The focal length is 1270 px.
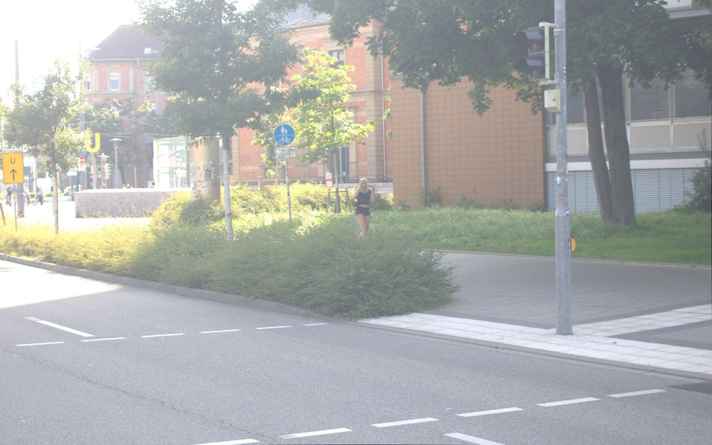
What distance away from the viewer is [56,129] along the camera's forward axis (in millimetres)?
29931

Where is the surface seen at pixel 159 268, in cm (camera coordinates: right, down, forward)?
(-330, 86, 2158)

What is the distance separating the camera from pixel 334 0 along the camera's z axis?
25.6m

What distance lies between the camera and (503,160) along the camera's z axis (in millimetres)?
40759

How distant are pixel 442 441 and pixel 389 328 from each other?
6638mm

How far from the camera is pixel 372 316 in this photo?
15.4m

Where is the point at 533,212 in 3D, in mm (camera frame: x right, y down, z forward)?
(4776, -148, 33682)

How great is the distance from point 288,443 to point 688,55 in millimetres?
13455

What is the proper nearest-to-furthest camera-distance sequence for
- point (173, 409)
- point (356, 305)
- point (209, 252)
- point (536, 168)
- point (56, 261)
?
1. point (173, 409)
2. point (356, 305)
3. point (209, 252)
4. point (56, 261)
5. point (536, 168)

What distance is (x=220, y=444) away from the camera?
799 cm

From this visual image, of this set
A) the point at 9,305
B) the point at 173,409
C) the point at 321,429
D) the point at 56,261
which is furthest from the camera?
the point at 56,261

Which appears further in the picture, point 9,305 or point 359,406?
point 9,305

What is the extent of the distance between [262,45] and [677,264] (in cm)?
751

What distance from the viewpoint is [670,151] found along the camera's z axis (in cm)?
3686

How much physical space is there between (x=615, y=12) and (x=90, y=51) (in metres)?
15.2

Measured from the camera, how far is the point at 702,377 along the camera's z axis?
1064cm

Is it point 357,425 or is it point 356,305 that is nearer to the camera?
point 357,425

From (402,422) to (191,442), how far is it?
153 cm

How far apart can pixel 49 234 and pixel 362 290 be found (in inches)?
714

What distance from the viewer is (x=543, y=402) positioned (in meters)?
9.49

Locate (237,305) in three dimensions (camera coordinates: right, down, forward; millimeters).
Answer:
(-1655, 1234, 18137)

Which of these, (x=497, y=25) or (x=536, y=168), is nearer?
(x=497, y=25)

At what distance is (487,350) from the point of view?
41.9 feet
